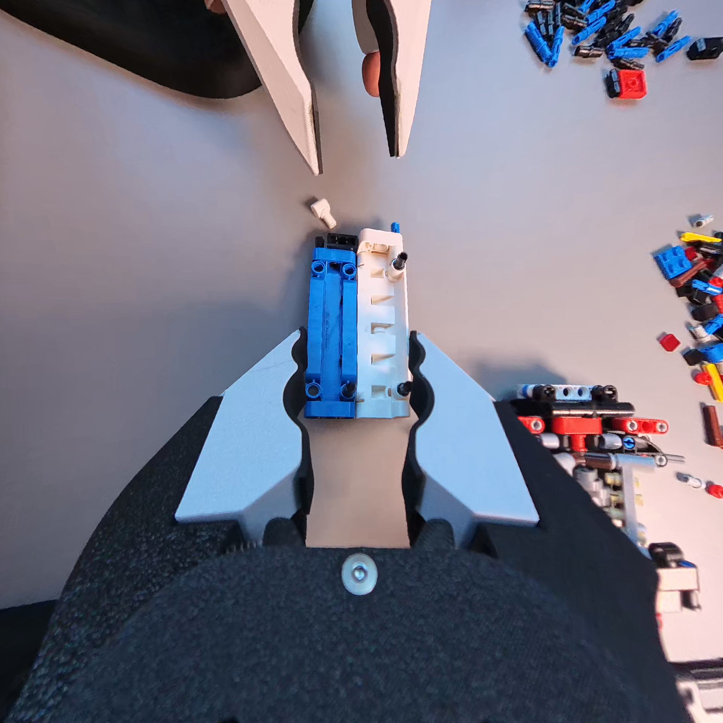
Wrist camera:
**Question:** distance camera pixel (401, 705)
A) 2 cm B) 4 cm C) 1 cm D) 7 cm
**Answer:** B) 4 cm

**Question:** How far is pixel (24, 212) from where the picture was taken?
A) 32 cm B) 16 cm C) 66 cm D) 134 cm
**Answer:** B) 16 cm

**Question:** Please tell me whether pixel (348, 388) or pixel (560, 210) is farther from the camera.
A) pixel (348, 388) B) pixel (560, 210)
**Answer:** B) pixel (560, 210)

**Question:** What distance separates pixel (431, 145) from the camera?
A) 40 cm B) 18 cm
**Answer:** B) 18 cm

